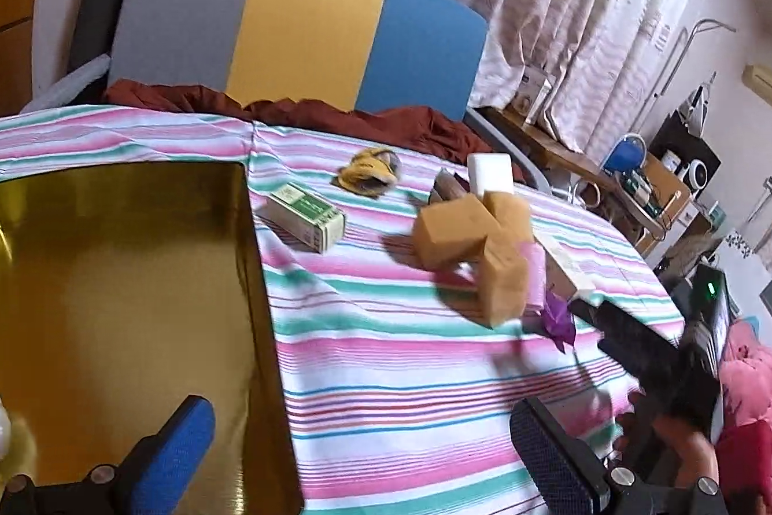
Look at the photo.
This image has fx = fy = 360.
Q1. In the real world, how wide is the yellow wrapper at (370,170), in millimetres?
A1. roughly 68 millimetres

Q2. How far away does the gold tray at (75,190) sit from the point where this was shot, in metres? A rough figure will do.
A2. roughly 0.23 metres

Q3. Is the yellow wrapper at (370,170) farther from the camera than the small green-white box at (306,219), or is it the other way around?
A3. the yellow wrapper

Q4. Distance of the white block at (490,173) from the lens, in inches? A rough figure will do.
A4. roughly 15 inches

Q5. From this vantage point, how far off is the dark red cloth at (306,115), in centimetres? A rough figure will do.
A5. roughly 50 centimetres

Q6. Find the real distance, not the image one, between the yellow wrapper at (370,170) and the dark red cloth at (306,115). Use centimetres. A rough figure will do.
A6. roughly 21 centimetres

